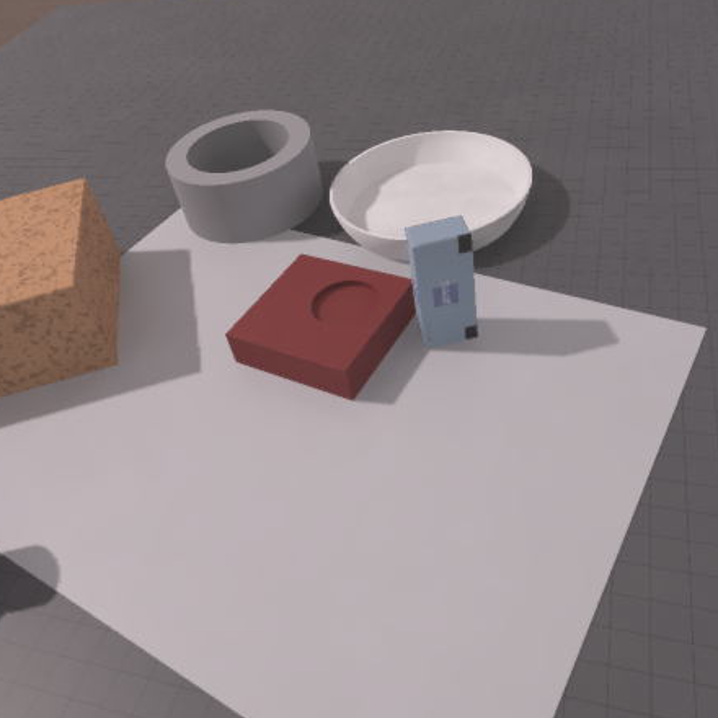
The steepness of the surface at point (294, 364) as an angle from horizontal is 89 degrees.
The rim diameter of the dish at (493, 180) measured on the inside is 5 inches.
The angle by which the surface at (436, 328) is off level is 90 degrees.
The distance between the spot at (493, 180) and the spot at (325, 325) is 8 inches.
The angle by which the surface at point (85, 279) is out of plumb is 0 degrees.
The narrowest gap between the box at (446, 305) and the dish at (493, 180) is 2 inches.
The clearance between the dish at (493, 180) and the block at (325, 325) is 1 inch.
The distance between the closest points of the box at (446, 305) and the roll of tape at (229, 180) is 6 inches.
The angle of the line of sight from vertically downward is 46 degrees.
